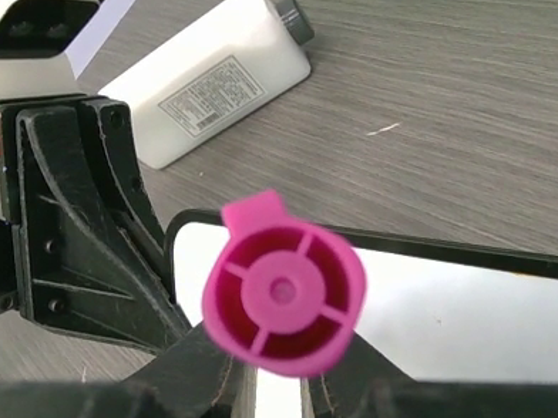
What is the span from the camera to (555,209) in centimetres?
29.1

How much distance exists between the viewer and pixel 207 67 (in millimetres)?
416

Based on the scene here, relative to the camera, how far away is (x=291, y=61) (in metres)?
0.426

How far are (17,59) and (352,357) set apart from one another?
8.43 inches

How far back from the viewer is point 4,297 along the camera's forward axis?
0.254 m

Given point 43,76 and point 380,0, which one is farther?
point 380,0

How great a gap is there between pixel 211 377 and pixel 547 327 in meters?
0.102

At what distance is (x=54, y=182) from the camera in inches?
9.10

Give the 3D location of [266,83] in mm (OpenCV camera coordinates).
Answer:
(-9, -97, 436)

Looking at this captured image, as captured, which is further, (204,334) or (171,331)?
(171,331)

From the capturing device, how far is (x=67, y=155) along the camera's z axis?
0.238 meters

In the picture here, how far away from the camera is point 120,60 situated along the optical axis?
621mm

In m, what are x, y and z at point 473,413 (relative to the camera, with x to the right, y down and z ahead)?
(0.012, 0.012, 0.033)

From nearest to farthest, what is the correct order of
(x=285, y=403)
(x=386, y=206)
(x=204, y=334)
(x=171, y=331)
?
(x=204, y=334)
(x=285, y=403)
(x=171, y=331)
(x=386, y=206)

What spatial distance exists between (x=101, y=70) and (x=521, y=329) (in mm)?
584

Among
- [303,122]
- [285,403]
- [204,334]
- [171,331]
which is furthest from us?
[303,122]

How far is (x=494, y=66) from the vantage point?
356mm

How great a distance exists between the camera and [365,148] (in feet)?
1.248

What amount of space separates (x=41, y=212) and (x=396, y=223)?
20.0 cm

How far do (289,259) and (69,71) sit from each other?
238mm

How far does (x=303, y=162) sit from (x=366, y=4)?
0.147 meters

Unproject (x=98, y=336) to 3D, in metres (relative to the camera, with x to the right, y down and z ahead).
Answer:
(-0.081, 0.057, 0.250)

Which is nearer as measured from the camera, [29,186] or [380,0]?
[29,186]
